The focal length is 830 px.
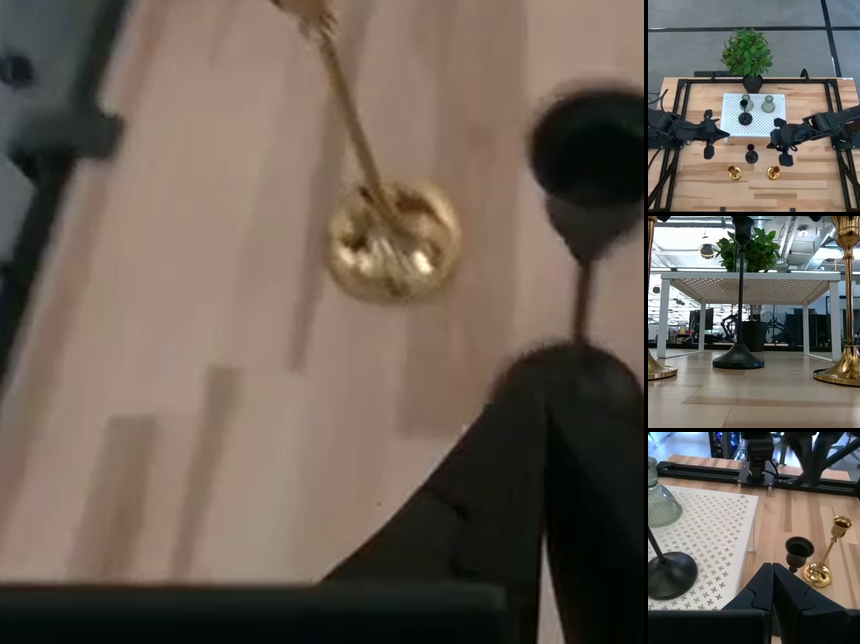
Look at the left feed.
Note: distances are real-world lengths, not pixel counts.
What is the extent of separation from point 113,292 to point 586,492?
37.4 centimetres

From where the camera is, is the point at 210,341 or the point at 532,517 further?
the point at 210,341

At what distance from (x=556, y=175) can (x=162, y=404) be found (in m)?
0.270

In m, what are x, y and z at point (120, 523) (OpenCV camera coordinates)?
(-0.083, 0.085, 0.379)

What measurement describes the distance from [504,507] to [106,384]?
35.7cm

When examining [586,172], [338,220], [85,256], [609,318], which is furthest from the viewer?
[85,256]

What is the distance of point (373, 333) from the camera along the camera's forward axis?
38.4cm

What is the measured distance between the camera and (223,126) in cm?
45.2

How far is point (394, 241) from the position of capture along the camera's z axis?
386 mm

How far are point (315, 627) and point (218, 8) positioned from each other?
495 millimetres

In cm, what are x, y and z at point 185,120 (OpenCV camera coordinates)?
(-7.1, -10.8, 45.9)

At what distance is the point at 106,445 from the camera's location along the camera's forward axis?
39.5 centimetres

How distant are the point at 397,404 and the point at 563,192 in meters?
0.215

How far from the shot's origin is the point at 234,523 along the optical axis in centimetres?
36.6

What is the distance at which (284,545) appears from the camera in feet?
1.170

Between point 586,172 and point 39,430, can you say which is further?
point 39,430

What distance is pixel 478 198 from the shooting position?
1.305ft

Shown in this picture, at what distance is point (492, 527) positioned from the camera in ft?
0.215

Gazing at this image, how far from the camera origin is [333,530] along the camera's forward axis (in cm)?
35.4

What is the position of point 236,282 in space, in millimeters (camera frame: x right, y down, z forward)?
(-39, -19, 412)

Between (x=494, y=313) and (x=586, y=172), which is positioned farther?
(x=494, y=313)

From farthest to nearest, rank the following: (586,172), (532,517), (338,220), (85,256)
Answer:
(85,256) → (338,220) → (586,172) → (532,517)

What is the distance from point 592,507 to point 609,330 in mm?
302
